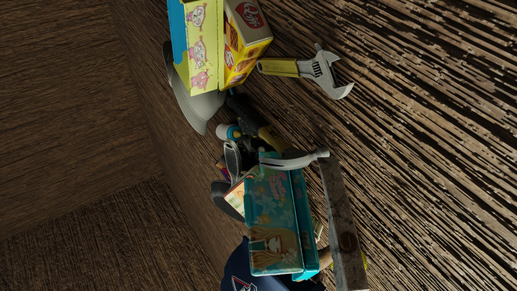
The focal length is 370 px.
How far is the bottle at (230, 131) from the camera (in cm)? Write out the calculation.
Edges: (215, 132), (242, 134)
True span across the line of sight ≈ 7.5 cm
Apparent span = √((242 - 215)² + (134 - 132)²) = 27 px
Distance = focal length × true span / apparent span = 370 × 7.5 / 27 = 102.8 cm
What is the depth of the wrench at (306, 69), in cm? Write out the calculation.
Edges: (262, 57), (351, 90)
True span across the line of sight ≈ 15.9 cm
Apparent span = √((351 - 262)² + (90 - 57)²) = 95 px
Distance = focal length × true span / apparent span = 370 × 15.9 / 95 = 61.9 cm
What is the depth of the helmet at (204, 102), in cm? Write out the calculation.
Edges: (162, 46), (224, 101)
True span across the line of sight ≈ 21.7 cm
Apparent span = √((224 - 162)² + (101 - 46)²) = 83 px
Distance = focal length × true span / apparent span = 370 × 21.7 / 83 = 96.7 cm
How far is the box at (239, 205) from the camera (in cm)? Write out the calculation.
Edges: (244, 174), (318, 241)
True span across the line of sight ≈ 21.6 cm
Apparent span = √((318 - 244)² + (241 - 174)²) = 100 px
Distance = focal length × true span / apparent span = 370 × 21.6 / 100 = 79.9 cm
